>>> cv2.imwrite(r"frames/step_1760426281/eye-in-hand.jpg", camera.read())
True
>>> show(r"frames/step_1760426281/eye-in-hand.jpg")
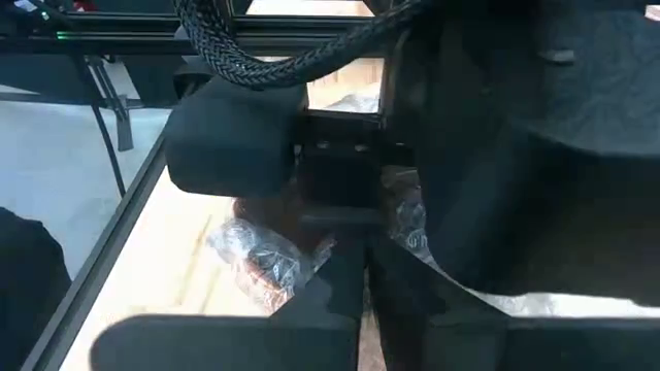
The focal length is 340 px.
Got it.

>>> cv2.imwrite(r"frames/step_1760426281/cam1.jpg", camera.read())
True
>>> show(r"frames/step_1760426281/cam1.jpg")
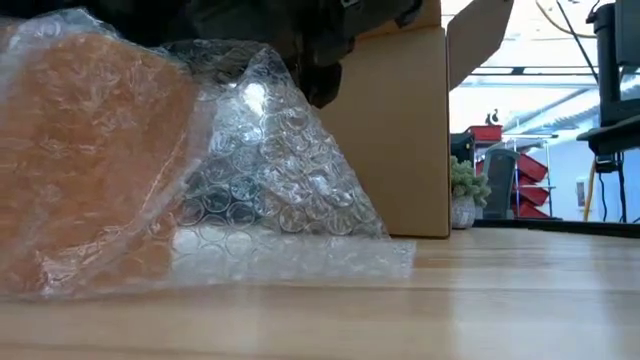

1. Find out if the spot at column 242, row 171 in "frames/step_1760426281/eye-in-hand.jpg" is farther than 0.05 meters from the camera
Yes.
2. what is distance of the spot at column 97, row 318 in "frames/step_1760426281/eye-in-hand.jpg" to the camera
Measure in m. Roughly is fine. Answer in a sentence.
The camera is 0.18 meters from the spot at column 97, row 318 in "frames/step_1760426281/eye-in-hand.jpg".
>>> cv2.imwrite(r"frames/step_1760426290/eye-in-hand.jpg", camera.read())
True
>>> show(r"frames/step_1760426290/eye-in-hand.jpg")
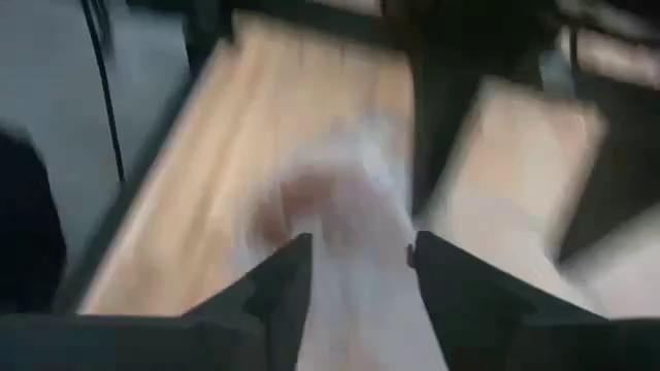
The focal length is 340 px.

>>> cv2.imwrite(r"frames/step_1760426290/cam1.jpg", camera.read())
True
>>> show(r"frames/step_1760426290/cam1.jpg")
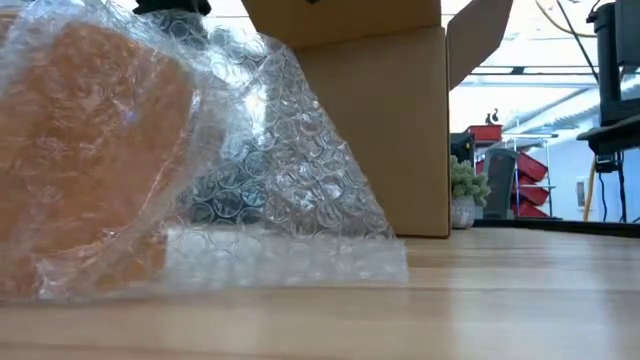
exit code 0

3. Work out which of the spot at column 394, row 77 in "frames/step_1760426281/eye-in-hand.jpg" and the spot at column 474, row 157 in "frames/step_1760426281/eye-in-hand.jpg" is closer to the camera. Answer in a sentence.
That would be the spot at column 474, row 157 in "frames/step_1760426281/eye-in-hand.jpg".
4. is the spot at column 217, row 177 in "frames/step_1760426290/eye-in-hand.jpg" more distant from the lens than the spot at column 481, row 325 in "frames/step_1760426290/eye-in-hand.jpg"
Yes.
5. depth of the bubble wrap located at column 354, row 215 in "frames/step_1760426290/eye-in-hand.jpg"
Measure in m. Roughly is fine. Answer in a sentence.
It's 0.29 meters away.
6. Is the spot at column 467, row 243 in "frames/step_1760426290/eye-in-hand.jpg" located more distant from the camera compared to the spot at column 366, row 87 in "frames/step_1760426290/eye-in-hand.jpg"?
No.
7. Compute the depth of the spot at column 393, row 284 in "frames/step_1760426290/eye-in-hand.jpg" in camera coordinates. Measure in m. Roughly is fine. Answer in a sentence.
It's 0.27 meters away.
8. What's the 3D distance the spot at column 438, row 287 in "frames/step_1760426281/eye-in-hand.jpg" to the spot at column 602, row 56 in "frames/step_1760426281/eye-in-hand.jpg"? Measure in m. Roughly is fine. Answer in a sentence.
My estimate is 0.06 meters.
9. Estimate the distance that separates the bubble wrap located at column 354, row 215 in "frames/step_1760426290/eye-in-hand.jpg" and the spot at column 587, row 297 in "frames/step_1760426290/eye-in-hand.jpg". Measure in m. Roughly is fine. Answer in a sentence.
I'd say 0.22 meters.
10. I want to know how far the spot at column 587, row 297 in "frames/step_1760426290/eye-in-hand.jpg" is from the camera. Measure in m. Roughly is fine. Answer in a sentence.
I'd say 0.30 meters.
